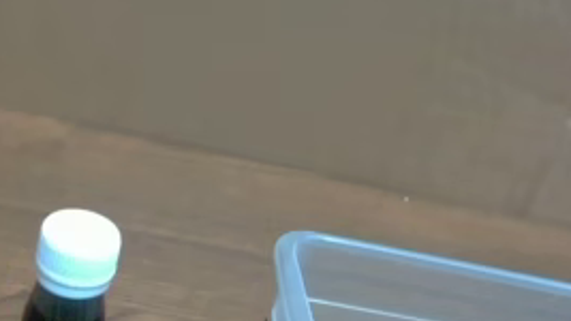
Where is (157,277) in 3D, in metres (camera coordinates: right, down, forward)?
(-0.079, 0.072, 0.421)

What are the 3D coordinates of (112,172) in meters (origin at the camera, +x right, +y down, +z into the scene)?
(-0.135, 0.009, 0.532)

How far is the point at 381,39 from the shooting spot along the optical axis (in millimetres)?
616

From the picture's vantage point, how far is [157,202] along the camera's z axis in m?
0.510

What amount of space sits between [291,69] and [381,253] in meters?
0.315

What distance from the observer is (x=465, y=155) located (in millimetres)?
672

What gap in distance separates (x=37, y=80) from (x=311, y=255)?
36.3 centimetres

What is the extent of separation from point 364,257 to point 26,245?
21.1 cm

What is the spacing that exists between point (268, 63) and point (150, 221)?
192 millimetres

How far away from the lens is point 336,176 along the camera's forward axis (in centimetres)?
65.7

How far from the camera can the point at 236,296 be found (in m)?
0.432

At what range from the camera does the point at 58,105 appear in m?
0.589

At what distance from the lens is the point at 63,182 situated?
1.610 feet

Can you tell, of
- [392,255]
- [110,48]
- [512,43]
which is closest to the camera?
[392,255]

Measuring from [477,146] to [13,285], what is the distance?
0.447 metres

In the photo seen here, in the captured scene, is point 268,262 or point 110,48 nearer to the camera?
point 268,262

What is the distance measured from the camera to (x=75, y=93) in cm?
58.8

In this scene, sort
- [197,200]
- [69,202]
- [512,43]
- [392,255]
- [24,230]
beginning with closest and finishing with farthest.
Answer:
[392,255] → [24,230] → [69,202] → [197,200] → [512,43]

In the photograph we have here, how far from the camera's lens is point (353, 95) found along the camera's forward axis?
2.070 ft

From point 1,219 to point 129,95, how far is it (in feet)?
0.659

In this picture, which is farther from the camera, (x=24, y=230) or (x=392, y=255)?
(x=24, y=230)

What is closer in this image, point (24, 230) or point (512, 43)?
point (24, 230)

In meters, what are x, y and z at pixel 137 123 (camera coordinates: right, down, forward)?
(-0.131, -0.033, 0.608)
